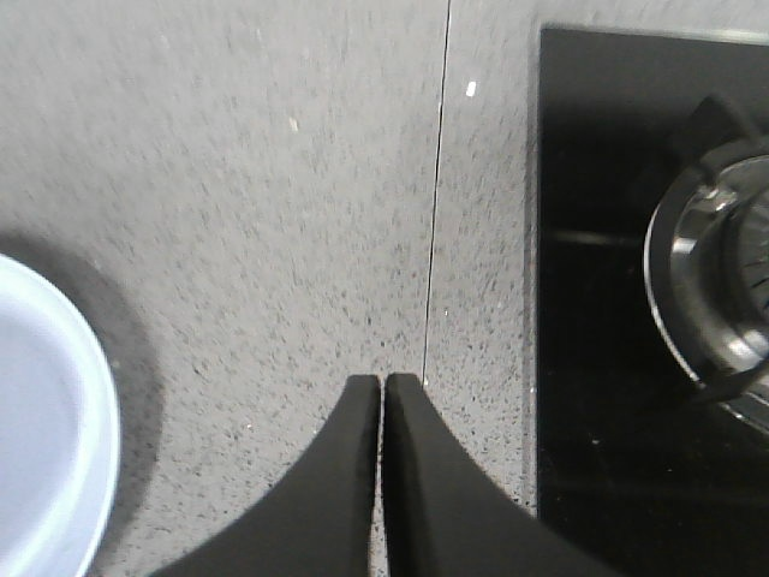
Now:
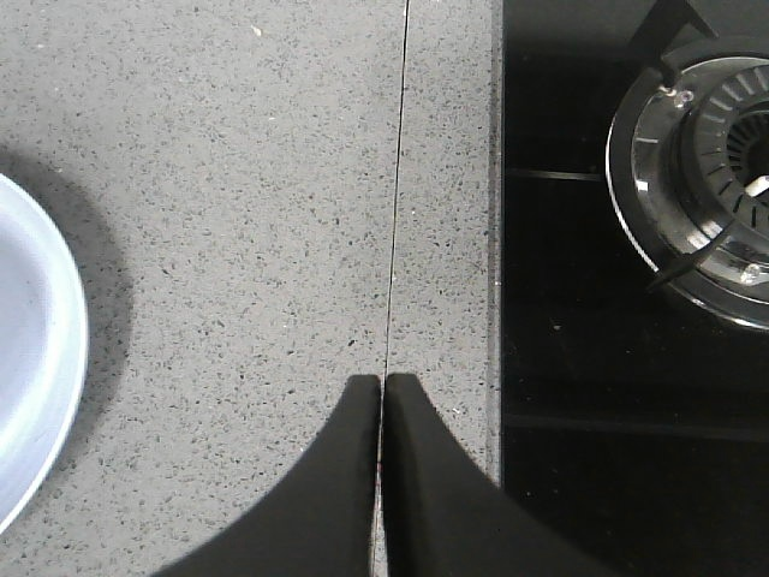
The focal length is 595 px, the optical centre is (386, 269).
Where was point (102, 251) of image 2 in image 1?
[136, 350]
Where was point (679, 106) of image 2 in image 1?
[719, 208]
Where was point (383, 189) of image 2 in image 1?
[416, 288]
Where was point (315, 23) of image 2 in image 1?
[350, 116]
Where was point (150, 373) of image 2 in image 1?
[179, 479]
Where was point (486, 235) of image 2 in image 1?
[520, 338]
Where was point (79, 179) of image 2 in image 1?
[116, 274]
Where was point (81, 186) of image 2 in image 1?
[117, 282]
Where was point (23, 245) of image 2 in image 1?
[58, 346]
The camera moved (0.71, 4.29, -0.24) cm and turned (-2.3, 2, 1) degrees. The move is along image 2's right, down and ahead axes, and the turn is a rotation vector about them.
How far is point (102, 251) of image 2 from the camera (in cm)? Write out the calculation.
Match in image 1: (136, 350)
Lens distortion: small
Corrected for the turn = (136, 350) rotated by (2.3, -2, -1) degrees = (114, 331)
Disparity in y = 331 - 251 = 80 px
Pixels from centre = 331 - 269 = 62 px
Depth = (focal length · move down - pixels from centre · move ahead) / disparity = (595 · 4.29 - 62 · (-0.24)) / 80 = (2552.55 - (-14.88)) / 80 = 2567.43 / 80 = 32.1 cm
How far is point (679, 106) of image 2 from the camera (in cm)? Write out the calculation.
Match in image 1: (719, 208)
Lens distortion: small
Corrected for the turn = (719, 208) rotated by (2.3, -2, -1) degrees = (693, 180)
Disparity in y = 180 - 106 = 74 px
Pixels from centre = 180 - 269 = -89 px
Depth = (focal length · move down - pixels from centre · move ahead) / disparity = (595 · 4.29 - (-89) · (-0.24)) / 74 = (2552.55 - 21.36) / 74 = 2531.19 / 74 = 34.2 cm
